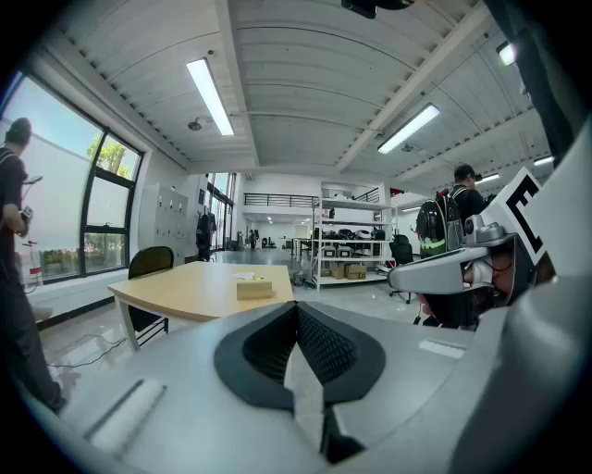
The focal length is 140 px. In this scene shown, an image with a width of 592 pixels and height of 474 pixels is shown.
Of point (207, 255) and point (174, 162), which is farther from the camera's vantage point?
point (207, 255)

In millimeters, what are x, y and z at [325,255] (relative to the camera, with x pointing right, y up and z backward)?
(537, -364, -2610)

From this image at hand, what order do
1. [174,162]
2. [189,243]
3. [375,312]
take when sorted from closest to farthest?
[375,312]
[174,162]
[189,243]

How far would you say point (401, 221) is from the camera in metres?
4.63

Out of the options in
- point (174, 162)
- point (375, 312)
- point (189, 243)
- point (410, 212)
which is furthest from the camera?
point (410, 212)

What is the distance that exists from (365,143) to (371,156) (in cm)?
72.7

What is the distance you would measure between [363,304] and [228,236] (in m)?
4.54

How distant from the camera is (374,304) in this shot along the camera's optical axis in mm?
1823

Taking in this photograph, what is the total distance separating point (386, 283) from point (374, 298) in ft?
2.81

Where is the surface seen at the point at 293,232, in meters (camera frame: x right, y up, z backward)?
(-0.128, 0.124, -5.569)

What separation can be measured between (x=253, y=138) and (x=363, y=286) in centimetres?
329.5

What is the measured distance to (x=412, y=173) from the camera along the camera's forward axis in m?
2.62

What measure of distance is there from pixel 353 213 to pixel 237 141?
362.0cm

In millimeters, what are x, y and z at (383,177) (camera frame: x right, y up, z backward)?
(2219, 1507, -3103)

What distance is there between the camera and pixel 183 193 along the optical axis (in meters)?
2.60

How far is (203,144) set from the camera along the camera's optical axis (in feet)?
6.73

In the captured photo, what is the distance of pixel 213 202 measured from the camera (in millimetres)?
4032

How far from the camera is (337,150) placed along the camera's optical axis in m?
2.39

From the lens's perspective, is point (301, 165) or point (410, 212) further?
point (410, 212)

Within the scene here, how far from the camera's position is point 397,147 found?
78.19 inches

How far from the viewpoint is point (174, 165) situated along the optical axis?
2116 mm

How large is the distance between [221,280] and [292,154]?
266.4 cm

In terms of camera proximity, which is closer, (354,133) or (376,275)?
(354,133)
